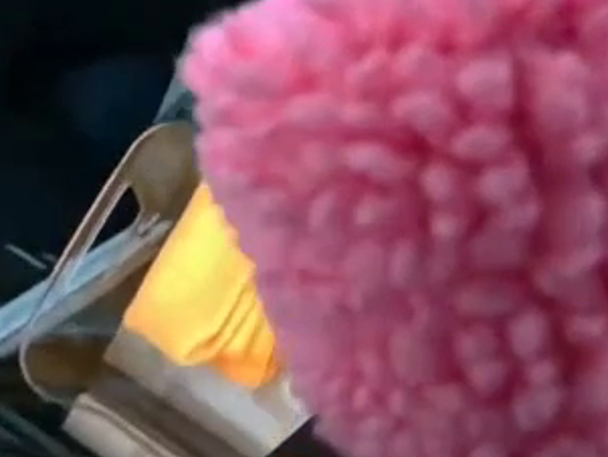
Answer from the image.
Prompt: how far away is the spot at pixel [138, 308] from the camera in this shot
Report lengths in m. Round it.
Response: 0.43 m

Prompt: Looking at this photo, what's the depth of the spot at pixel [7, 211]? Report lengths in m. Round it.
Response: 0.55 m

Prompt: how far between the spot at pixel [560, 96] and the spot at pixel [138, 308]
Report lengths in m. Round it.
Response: 0.40 m

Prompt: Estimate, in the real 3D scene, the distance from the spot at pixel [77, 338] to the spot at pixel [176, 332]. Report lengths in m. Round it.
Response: 0.09 m

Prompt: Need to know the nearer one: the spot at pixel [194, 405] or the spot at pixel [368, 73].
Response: the spot at pixel [368, 73]

